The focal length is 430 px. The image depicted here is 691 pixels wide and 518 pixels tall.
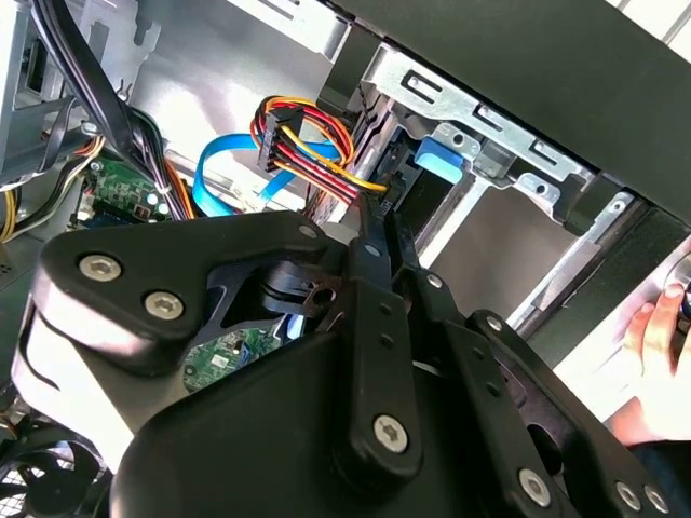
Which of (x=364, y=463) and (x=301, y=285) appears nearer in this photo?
(x=364, y=463)

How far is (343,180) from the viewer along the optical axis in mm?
152

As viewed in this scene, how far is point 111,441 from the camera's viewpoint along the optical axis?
6.6 cm

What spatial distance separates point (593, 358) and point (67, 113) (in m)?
0.44

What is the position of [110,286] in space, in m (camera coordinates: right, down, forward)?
(-0.039, 0.005, 0.072)

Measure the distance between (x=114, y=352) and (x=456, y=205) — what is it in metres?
0.12

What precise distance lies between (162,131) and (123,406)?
10.78 inches

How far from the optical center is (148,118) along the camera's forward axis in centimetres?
23.9

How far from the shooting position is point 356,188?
15.3cm

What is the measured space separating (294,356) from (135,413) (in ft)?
0.10

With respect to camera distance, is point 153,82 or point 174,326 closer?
point 174,326

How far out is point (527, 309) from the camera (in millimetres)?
164

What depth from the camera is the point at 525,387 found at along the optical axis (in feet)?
0.34

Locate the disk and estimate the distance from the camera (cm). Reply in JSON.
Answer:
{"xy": [437, 157], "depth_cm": 14.2}

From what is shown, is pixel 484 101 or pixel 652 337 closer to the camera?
pixel 484 101

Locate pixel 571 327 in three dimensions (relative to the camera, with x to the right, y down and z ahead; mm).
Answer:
(85, 27, 159)

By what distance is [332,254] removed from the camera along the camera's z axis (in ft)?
0.40

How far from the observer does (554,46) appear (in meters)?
0.12
